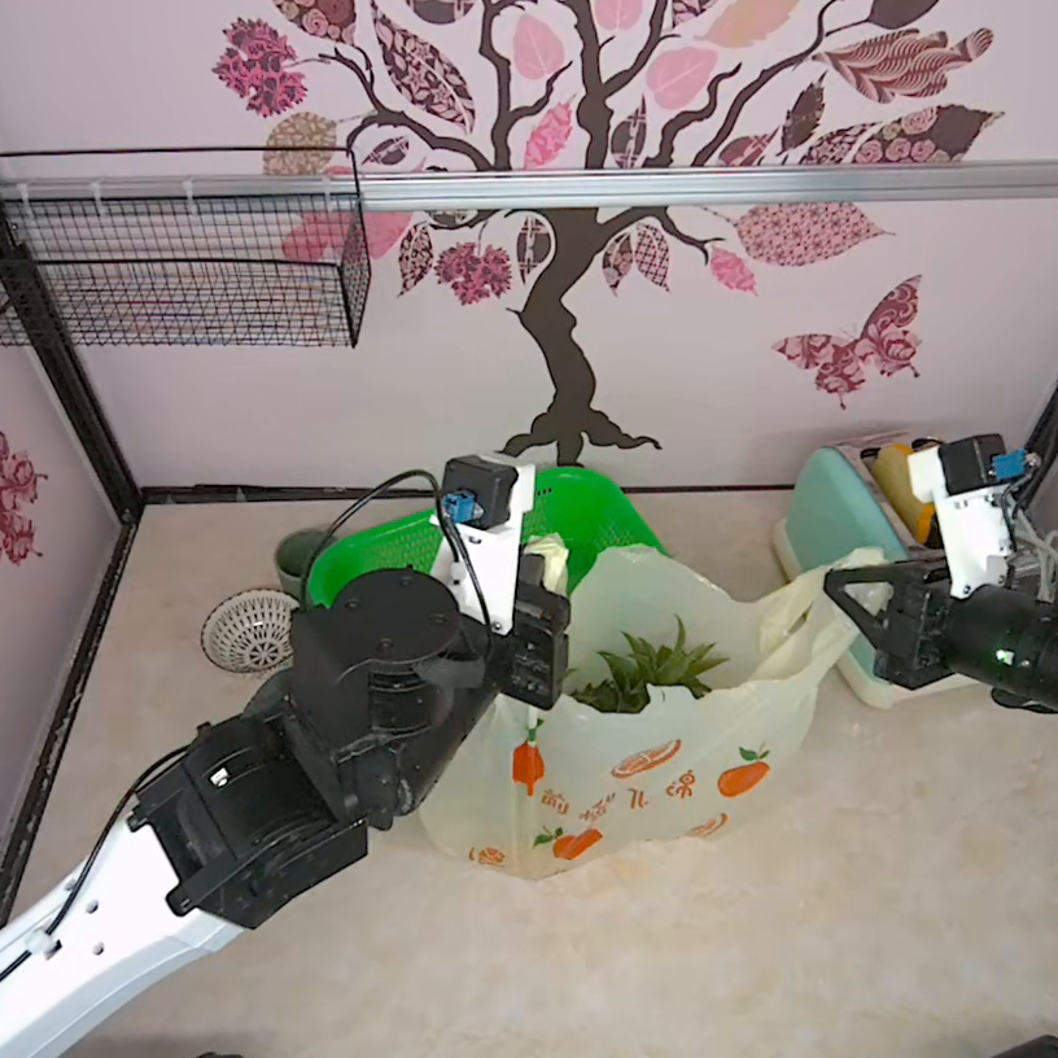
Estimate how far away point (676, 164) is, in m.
0.947
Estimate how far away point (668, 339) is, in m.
1.105
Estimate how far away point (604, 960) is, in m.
0.863
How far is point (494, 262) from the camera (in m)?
1.036
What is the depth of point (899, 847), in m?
0.931
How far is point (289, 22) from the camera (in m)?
0.843
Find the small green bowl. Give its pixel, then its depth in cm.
(298, 552), 107.2 cm
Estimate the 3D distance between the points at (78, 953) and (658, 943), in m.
0.592
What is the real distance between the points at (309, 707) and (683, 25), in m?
0.738
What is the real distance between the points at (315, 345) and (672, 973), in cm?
66.9
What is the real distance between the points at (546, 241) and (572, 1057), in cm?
80.3
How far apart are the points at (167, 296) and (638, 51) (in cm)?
51.4
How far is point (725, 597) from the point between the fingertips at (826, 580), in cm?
12.5
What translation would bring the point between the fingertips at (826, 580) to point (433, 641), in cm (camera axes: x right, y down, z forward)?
-24.4, 2.6, -24.3
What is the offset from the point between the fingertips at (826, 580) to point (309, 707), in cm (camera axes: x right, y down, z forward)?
-30.3, 5.8, -21.8
